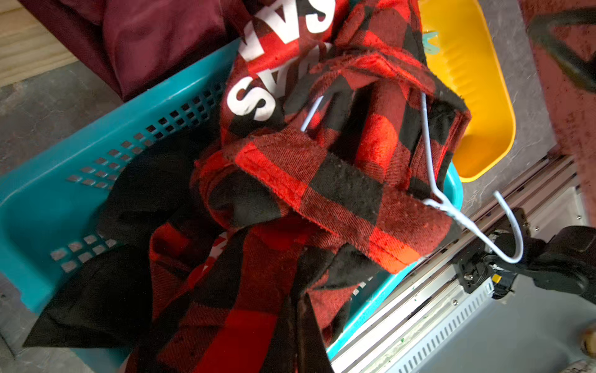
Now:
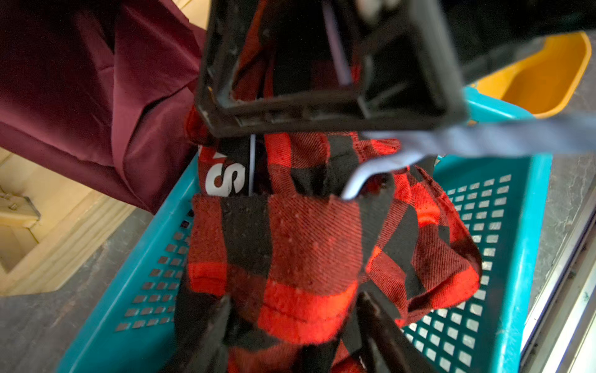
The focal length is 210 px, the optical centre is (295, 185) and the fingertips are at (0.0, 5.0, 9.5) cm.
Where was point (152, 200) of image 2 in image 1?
[132, 87]
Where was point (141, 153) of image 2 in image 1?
[139, 29]
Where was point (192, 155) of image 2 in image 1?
[196, 58]
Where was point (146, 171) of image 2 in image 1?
[136, 51]
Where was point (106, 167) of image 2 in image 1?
[88, 24]
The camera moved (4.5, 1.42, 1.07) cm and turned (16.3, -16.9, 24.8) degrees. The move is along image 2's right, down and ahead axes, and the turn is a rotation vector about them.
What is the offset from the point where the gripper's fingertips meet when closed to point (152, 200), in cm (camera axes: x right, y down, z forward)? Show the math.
In image 1: (132, 87)
Lens distortion: small
Without the rotation = (132, 87) rotated by (-16.3, 16.9, -24.8) degrees = (209, 210)
Parallax in x = 209 - 152 = 57 px
Pixels from centre = 209 - 295 = -86 px
Depth = (focal length * move right - pixels from centre * move ahead) / parallax = (210 * 4.5 - (-86) * 1.07) / 57 = (945 - (-92.02)) / 57 = 1037.02 / 57 = 18.2 cm
Right of the camera = (x - centre x) * depth / focal length = (152 - 295) * 18.2 / 210 = -12.4 cm
Down from the camera = (y - centre y) * depth / focal length = (200 - 185) * 18.2 / 210 = 1.3 cm
Offset = (right, down, depth) - fingertips = (-12.4, 1.3, 18.2) - (0.0, 5.0, 9.5) = (-12.4, -3.7, 8.7) cm
Would the fingertips close on that exact spot? no
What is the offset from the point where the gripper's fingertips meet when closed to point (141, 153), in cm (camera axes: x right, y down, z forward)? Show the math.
In image 1: (139, 29)
Lens distortion: small
Without the rotation = (139, 29) rotated by (-16.3, 16.9, -24.8) degrees = (203, 168)
Parallax in x = 203 - 141 = 62 px
Pixels from centre = 203 - 295 = -92 px
Depth = (focal length * move right - pixels from centre * move ahead) / parallax = (210 * 4.5 - (-92) * 1.07) / 62 = (945 - (-98.44)) / 62 = 1043.44 / 62 = 16.8 cm
Right of the camera: about -12.4 cm
Down from the camera: about -2.4 cm
Offset = (right, down, depth) - fingertips = (-12.4, -2.4, 16.8) - (0.0, 5.0, 9.5) = (-12.4, -7.4, 7.3) cm
Would the fingertips close on that exact spot? no
